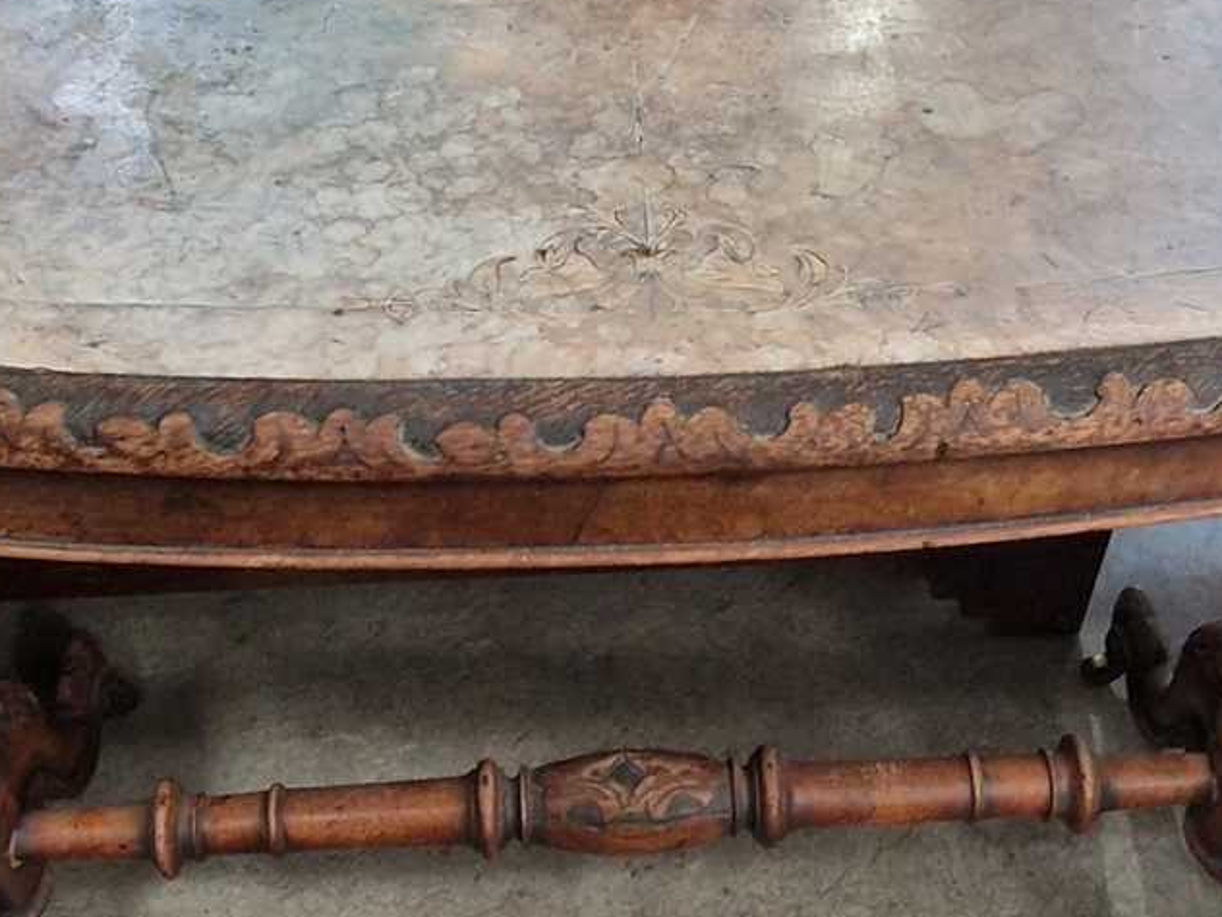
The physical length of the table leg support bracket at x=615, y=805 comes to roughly 0.718 m.
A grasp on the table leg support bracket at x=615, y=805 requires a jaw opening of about 0.058 m.
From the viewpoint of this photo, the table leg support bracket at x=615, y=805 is 1.161 m away.
